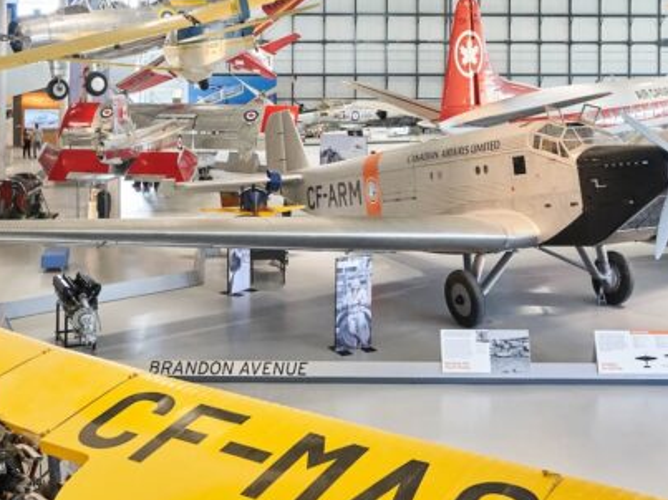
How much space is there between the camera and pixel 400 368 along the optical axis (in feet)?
35.7

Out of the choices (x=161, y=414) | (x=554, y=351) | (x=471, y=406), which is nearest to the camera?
(x=161, y=414)

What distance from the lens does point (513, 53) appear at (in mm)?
50240

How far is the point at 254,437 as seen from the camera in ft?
13.2

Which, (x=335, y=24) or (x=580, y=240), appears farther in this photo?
(x=335, y=24)

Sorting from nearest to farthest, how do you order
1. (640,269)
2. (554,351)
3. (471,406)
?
(471,406) < (554,351) < (640,269)

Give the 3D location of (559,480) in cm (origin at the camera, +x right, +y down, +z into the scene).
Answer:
(77, 79, 355)

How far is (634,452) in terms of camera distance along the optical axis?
8.78 metres

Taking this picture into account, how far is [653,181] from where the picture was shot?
40.0ft

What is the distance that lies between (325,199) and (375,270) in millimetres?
1508

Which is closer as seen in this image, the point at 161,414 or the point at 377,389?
the point at 161,414

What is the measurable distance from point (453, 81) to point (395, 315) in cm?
1279

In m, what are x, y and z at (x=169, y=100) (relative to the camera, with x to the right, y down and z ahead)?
(-8.89, -8.10, 56.49)

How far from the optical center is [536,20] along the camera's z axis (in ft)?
165

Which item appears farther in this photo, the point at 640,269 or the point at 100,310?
the point at 640,269

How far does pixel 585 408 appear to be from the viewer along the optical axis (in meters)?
10.0

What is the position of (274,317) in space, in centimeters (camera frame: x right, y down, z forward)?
(-80, 90, 1385)

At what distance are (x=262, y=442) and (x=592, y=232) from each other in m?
9.39

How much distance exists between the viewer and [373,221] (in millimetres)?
12681

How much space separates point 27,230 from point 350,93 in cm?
4123

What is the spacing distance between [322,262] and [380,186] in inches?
119

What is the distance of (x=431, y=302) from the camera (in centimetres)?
1484

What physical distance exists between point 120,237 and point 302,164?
7710 mm
